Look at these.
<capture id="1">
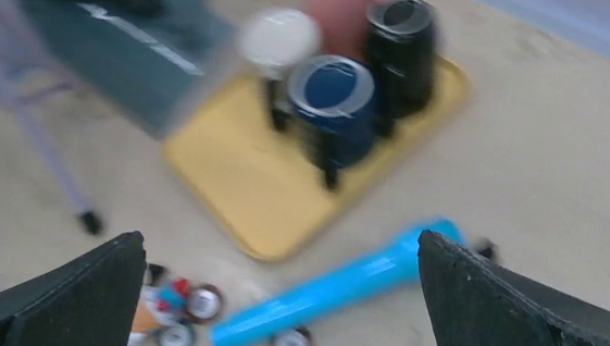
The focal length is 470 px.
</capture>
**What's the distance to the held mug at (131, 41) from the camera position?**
Around 9.4 inches

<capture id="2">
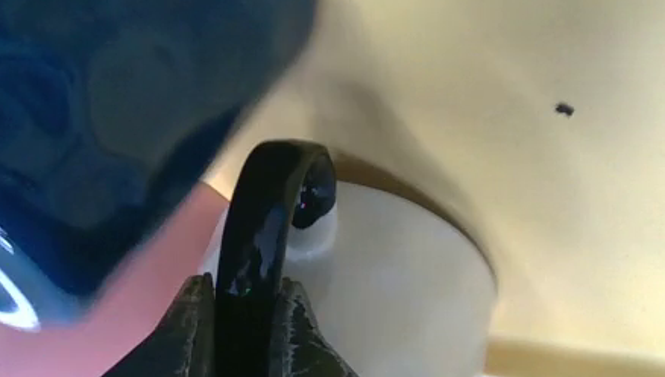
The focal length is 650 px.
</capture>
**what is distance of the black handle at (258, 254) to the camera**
Around 4.7 inches

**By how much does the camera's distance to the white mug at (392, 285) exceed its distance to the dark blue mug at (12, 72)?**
Around 2.9 inches

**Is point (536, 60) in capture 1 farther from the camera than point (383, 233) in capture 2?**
Yes

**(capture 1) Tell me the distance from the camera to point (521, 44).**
Around 21.6 inches

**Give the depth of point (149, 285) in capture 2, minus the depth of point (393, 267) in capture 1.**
-7.4 inches

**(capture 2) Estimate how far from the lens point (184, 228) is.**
Around 8.8 inches

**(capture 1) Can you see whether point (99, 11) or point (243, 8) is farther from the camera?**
Point (243, 8)

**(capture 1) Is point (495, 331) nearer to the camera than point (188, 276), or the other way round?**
Point (495, 331)

